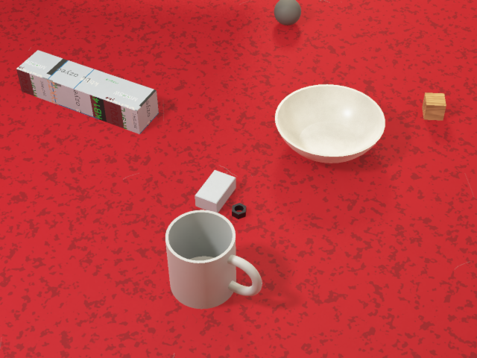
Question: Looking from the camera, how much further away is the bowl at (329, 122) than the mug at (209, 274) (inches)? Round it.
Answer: ~9 inches

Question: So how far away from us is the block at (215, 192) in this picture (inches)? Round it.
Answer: ~38 inches

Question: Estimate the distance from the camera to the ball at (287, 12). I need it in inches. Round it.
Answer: ~48 inches

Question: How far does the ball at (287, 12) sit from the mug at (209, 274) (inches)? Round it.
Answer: ~20 inches

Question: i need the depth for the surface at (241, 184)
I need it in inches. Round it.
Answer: ~40 inches

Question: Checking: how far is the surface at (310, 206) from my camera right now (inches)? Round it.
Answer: ~39 inches

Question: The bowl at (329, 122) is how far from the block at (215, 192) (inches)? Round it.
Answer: ~8 inches

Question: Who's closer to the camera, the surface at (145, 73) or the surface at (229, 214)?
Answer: the surface at (229, 214)

